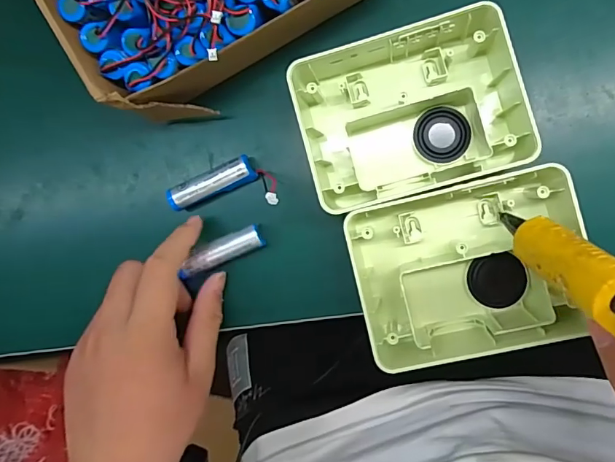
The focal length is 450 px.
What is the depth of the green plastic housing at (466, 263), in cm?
30.1
